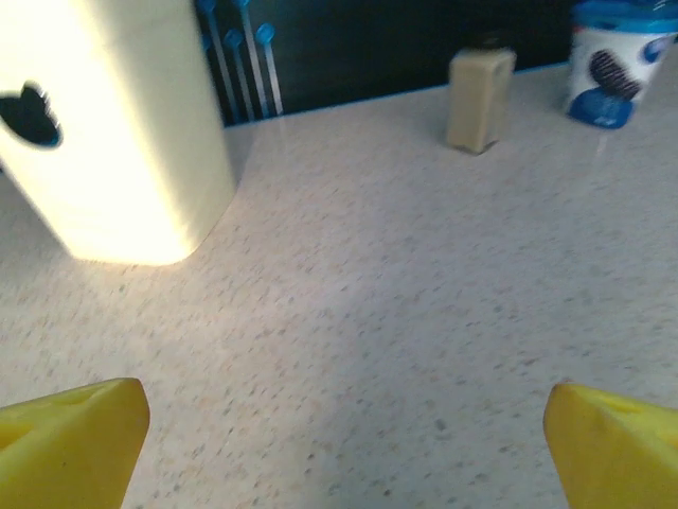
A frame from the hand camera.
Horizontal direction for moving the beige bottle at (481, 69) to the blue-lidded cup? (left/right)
Right.

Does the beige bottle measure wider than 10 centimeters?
No.

